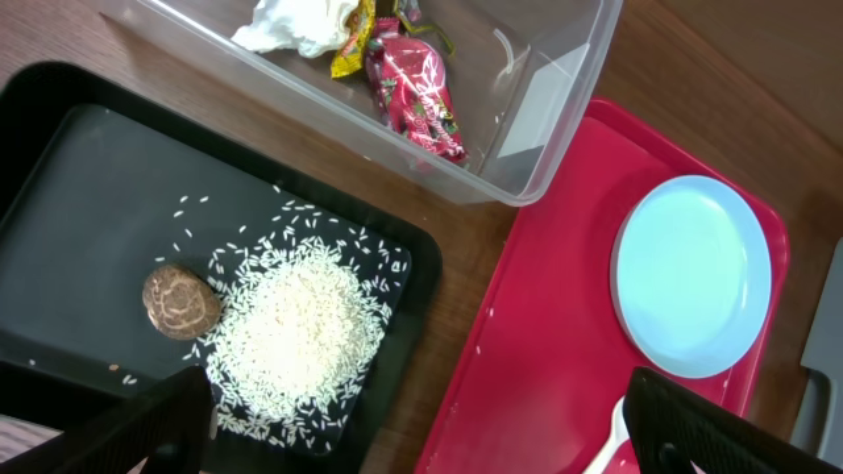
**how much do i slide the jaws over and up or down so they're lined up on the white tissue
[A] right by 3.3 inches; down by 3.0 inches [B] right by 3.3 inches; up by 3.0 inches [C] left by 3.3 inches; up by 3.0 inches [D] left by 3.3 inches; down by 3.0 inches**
C

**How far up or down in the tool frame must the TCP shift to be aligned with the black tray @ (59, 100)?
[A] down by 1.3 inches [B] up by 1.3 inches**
B

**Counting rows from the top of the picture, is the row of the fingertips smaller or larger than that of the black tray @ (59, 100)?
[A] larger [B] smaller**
A

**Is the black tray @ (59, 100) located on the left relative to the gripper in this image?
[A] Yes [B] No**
A

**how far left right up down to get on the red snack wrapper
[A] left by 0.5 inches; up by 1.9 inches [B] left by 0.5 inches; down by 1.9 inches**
A

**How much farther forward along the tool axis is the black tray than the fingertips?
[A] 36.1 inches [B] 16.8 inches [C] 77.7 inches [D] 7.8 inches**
D

